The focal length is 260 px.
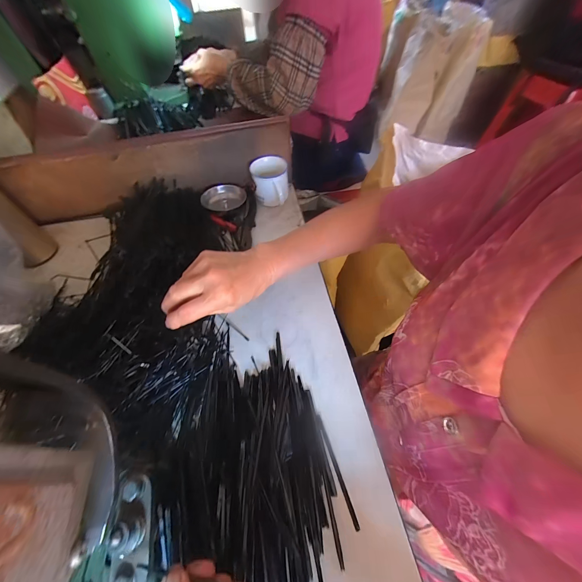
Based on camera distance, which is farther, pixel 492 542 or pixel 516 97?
pixel 516 97

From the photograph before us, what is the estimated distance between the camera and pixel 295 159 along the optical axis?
0.787 metres

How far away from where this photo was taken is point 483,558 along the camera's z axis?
17.7cm

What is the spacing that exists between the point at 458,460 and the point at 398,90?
210.7cm

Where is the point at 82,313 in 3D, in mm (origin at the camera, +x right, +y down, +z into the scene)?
(-269, 29, 342)

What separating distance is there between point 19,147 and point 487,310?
0.967 m

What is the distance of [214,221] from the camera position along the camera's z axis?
466 millimetres

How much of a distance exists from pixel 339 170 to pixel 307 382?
30.05 inches

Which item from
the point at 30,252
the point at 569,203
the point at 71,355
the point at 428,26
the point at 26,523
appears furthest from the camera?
the point at 428,26

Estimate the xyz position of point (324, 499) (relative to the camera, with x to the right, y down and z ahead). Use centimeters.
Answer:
(3.2, 19.8, 25.0)

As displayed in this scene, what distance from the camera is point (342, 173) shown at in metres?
0.886

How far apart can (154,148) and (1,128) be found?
1.557 ft

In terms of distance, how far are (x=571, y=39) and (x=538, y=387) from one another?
6.618 ft

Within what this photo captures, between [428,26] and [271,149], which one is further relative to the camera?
[428,26]

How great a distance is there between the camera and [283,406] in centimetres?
29.4

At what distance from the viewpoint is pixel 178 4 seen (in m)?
0.629

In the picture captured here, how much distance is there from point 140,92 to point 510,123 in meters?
1.838

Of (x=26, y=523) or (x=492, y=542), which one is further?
(x=492, y=542)

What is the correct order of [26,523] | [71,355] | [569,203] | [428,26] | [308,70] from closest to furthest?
[26,523] < [569,203] < [71,355] < [308,70] < [428,26]

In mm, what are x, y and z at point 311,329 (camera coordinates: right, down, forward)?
(27, 51, 351)

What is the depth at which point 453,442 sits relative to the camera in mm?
199

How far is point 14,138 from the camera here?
61.3 cm

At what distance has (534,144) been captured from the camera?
18.4 centimetres
